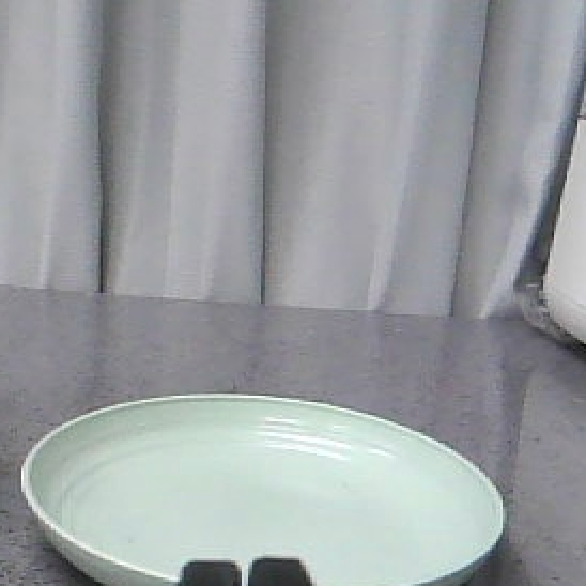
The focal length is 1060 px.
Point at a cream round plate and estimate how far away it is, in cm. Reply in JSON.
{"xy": [150, 486], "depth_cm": 47.2}
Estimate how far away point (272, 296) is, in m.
0.852
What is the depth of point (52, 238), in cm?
82.2
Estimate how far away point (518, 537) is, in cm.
47.4
